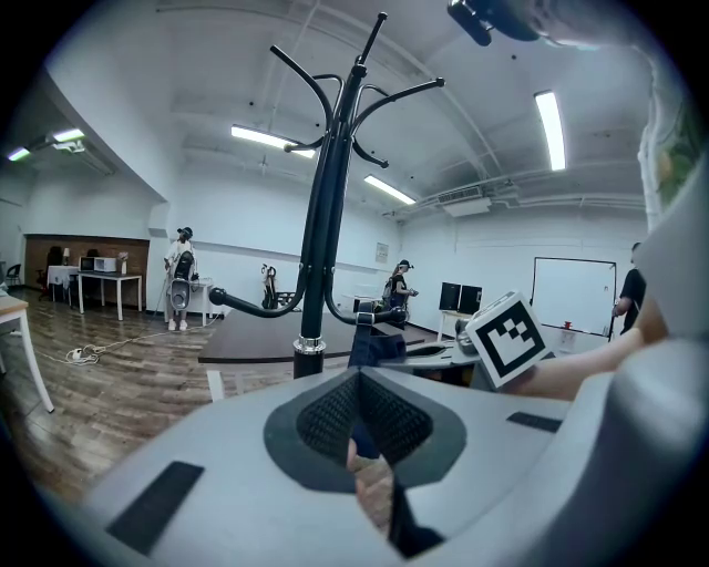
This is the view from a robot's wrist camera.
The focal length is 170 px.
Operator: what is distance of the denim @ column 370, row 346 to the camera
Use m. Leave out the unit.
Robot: 0.215
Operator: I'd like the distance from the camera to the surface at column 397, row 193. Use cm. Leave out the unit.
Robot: 271.7
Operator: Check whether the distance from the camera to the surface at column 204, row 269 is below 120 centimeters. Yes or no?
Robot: No.
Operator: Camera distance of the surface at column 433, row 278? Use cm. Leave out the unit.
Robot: 372.0
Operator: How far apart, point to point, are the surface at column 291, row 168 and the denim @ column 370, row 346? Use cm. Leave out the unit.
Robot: 374.3
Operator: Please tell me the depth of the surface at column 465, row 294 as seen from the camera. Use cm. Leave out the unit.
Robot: 242.5
